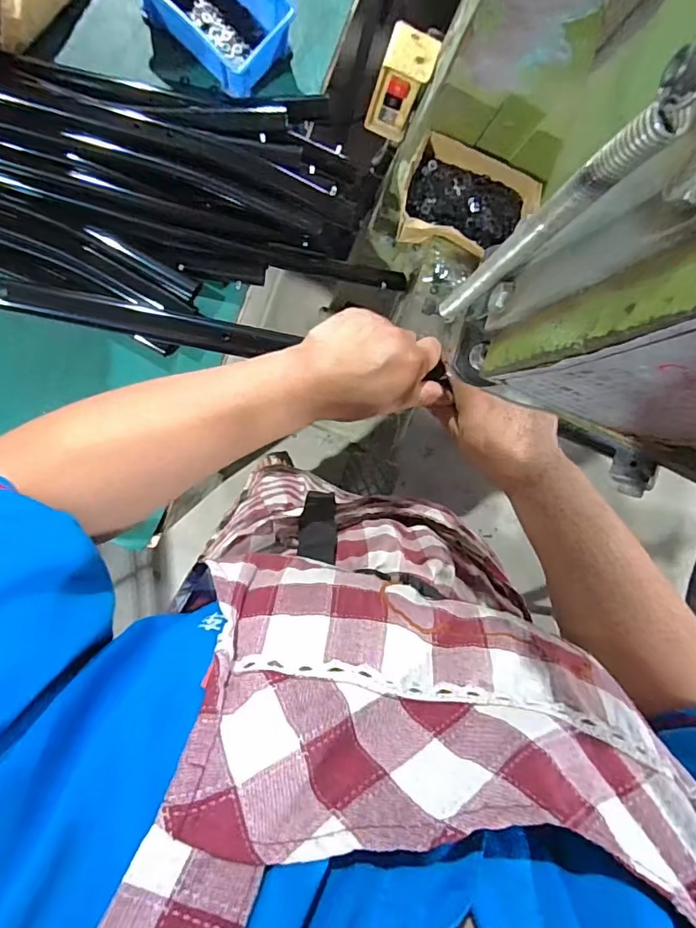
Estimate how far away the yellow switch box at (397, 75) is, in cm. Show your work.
Endpoints: (419, 30), (383, 138)
True span: about 12.4 cm
Span in pixels = sqrt((419 - 383)^2 + (138 - 30)^2) = 114 px
Focal length: about 510 px
Depth = focal length * true span / span in pixels = 510 * 12.4 / 114 = 55.5 cm
